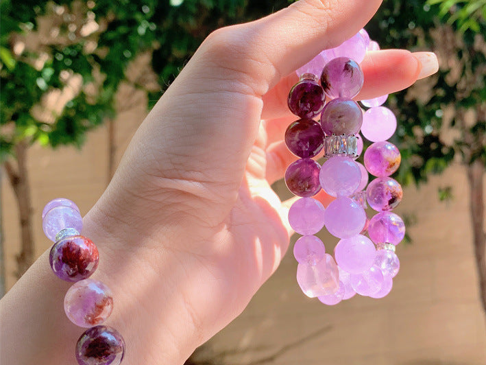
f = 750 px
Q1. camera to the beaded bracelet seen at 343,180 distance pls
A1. 202 mm.

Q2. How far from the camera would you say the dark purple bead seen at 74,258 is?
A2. 187 mm.

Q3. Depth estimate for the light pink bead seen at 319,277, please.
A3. 214 mm.

